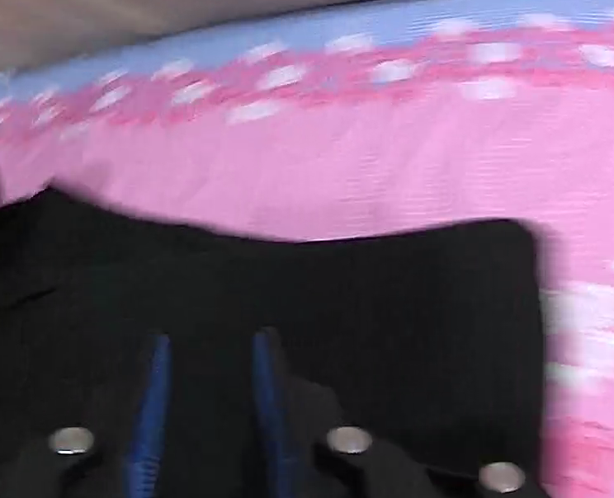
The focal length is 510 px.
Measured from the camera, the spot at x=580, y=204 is 275 mm away.
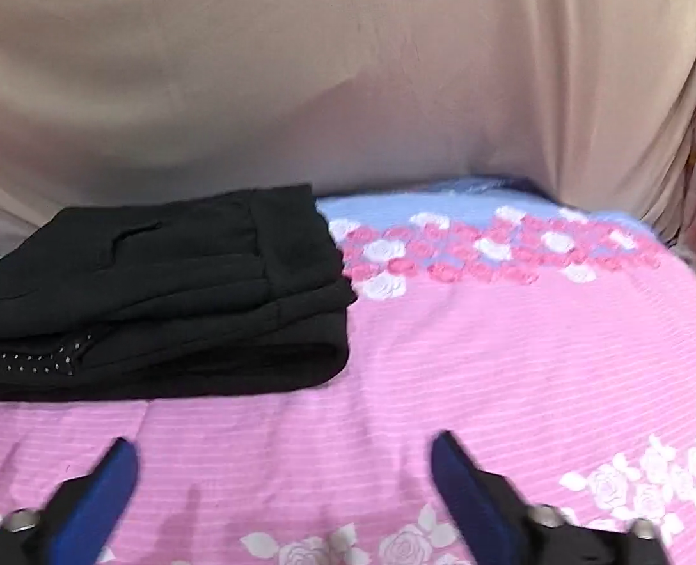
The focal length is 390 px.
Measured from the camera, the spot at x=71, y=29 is 216 mm away.
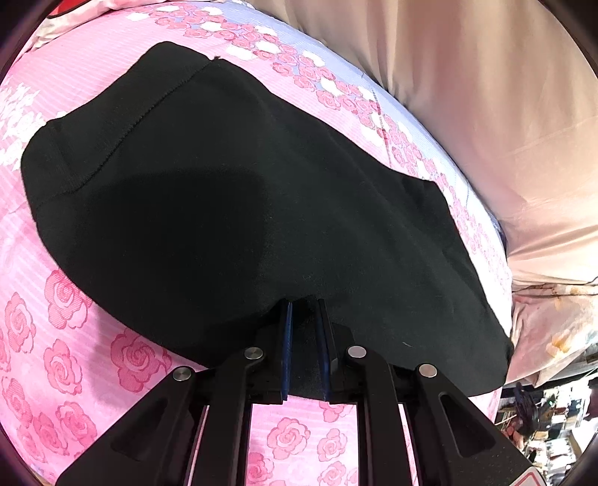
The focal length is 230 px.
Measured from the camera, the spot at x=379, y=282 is 177 mm away.
